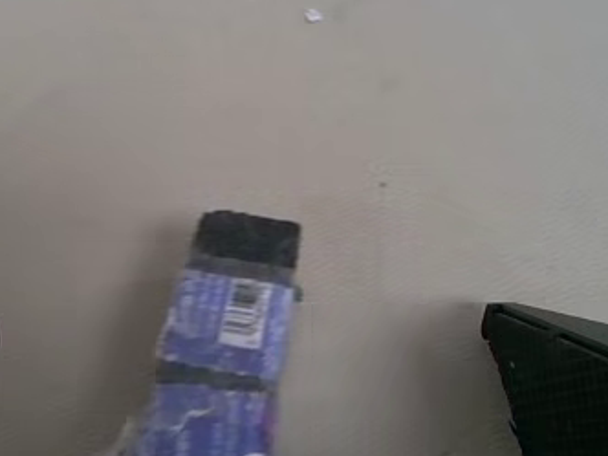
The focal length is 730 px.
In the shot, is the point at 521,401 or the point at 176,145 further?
the point at 176,145

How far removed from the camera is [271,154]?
0.411 ft

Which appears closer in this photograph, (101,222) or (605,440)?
(605,440)

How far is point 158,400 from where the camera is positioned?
0.299 feet

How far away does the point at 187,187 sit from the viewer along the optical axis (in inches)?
4.82

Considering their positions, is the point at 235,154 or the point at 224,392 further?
the point at 235,154

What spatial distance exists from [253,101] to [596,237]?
6.0 centimetres

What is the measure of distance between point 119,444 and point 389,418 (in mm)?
39

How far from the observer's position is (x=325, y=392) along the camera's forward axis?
108mm

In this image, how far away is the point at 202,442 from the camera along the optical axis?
88 mm

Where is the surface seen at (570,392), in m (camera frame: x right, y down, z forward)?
(0.029, 0.018, 0.085)

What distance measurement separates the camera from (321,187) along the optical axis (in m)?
0.12

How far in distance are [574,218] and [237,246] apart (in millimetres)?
55

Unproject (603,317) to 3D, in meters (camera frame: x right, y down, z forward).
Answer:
(0.043, 0.013, 0.114)

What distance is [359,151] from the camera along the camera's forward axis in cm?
12.6

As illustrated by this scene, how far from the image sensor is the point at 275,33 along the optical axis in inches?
5.46
